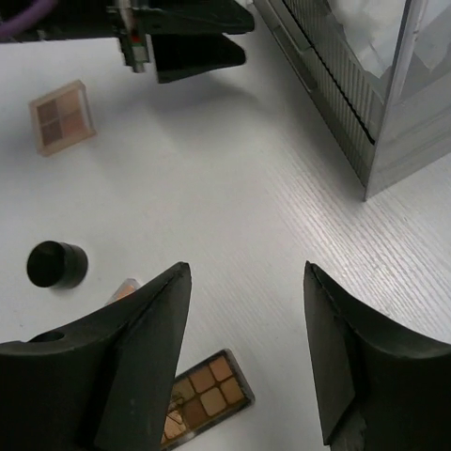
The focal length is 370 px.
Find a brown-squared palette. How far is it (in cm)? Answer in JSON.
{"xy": [210, 392], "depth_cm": 31.9}
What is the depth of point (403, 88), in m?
0.175
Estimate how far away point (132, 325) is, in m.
0.085
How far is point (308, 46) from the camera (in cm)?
29.1
